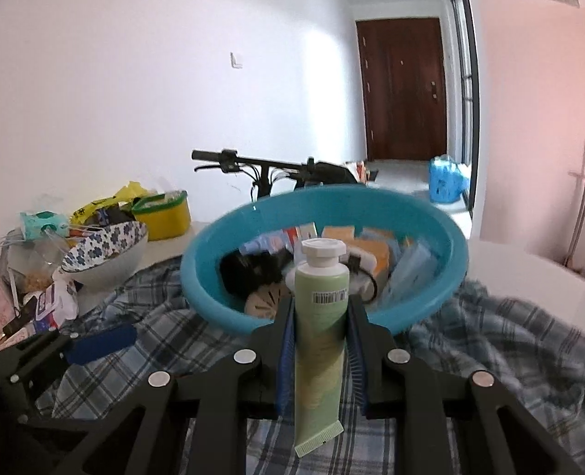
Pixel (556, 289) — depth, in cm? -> Maybe 28 cm.
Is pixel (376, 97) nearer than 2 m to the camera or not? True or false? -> false
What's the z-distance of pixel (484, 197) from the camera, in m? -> 1.24 m or so.
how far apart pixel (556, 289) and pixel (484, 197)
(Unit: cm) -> ~119 cm
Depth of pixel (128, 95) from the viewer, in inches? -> Estimated at 31 in.
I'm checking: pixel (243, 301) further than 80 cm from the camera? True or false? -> false
